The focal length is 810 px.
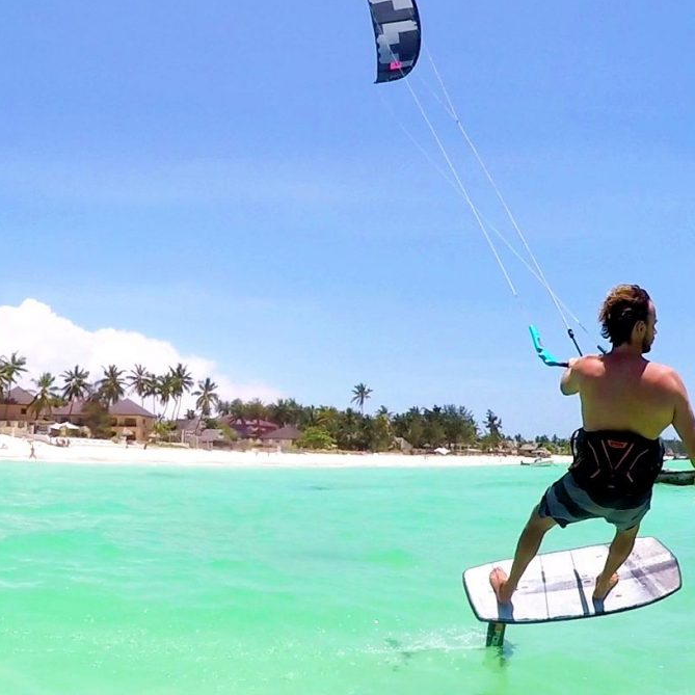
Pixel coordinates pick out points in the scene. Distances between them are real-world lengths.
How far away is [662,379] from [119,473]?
1746 inches

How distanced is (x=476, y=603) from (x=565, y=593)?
2.08 feet

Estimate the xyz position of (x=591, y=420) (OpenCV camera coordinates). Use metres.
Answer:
(1.31, 0.39, 4.33)

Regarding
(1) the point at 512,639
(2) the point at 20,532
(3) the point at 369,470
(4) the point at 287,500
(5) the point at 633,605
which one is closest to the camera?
(5) the point at 633,605

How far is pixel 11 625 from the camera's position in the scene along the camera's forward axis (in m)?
6.16

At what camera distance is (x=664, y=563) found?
5.94m

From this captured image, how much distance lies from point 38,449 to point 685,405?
5835 cm

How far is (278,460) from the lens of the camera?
260 ft

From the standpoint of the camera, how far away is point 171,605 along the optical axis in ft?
23.8

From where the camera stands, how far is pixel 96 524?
14.4 metres

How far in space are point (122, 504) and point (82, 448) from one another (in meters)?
45.6

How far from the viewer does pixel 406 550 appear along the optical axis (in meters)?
12.2

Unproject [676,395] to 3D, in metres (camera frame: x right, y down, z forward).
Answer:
(1.68, 0.24, 4.12)

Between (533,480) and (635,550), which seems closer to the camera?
(635,550)

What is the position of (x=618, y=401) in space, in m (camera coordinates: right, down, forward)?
(1.41, 0.28, 4.19)

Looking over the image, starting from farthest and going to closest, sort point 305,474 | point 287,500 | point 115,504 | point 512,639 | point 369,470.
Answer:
point 369,470, point 305,474, point 287,500, point 115,504, point 512,639

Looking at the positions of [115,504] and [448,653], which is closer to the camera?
[448,653]

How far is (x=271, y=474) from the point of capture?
59.0m

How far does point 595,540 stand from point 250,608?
29.4 feet

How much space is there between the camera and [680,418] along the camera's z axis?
4149mm

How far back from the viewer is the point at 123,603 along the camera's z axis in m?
7.23

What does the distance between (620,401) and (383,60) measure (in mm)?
7275

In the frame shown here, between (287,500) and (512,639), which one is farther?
(287,500)
